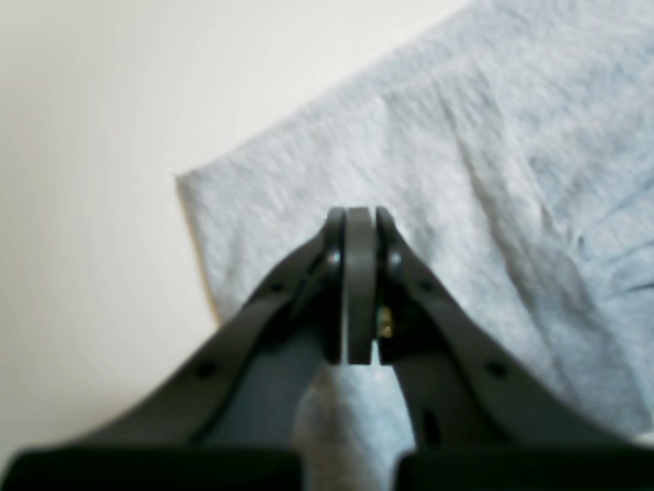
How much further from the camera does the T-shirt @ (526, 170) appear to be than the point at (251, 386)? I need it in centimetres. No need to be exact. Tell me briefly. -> By about 9 cm.
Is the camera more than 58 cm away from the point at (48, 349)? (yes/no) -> no
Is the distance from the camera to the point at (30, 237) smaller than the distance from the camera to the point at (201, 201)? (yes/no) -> no
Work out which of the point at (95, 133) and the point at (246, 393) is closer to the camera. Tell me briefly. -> Should be the point at (246, 393).
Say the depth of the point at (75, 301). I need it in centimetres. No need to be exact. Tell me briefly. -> Looks like 22 cm.
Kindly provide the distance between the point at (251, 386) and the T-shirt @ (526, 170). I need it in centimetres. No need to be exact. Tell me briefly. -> 14 cm or so.
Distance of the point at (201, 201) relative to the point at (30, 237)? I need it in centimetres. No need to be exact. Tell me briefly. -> 11 cm
